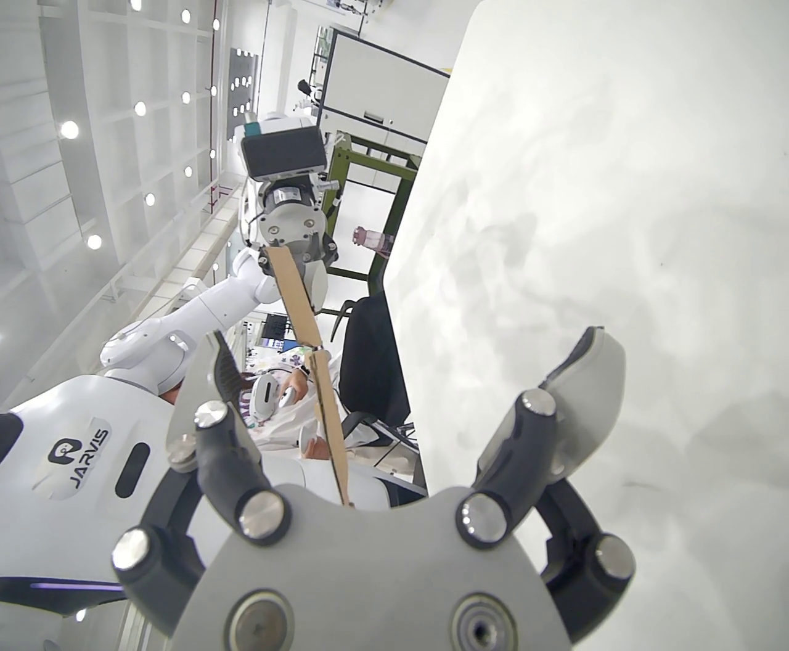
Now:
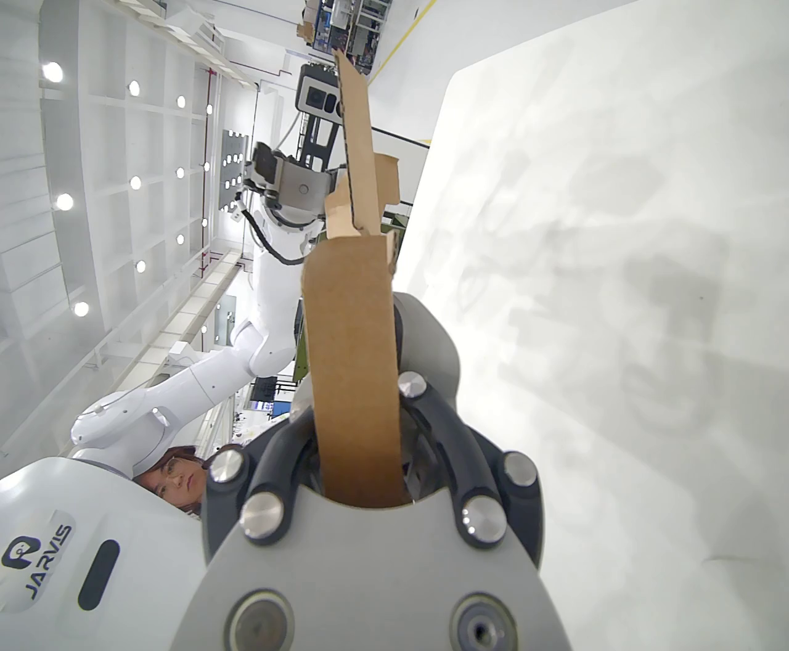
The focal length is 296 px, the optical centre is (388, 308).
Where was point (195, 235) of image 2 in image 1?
[203, 167]
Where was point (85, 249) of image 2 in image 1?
[94, 180]
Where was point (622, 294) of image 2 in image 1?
[601, 254]
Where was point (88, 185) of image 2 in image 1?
[92, 112]
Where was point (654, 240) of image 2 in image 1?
[637, 205]
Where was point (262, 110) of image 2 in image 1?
[273, 26]
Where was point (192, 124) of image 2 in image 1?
[197, 42]
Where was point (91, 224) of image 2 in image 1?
[98, 153]
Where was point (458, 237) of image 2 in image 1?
[465, 186]
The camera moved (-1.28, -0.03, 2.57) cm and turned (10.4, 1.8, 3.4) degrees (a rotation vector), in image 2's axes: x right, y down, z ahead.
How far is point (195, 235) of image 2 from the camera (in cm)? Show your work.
In image 1: (203, 167)
Lens distortion: small
With the camera's turn undone = (203, 167) rotated by (-10.4, -1.8, -3.4) degrees = (196, 237)
Shift in y = 237 - 235 = 2 px, too small to triangulate
Depth ≈ 647.5 cm
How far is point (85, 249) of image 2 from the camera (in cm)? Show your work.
In image 1: (94, 180)
Lens distortion: too large to triangulate
Depth ≈ 401.9 cm
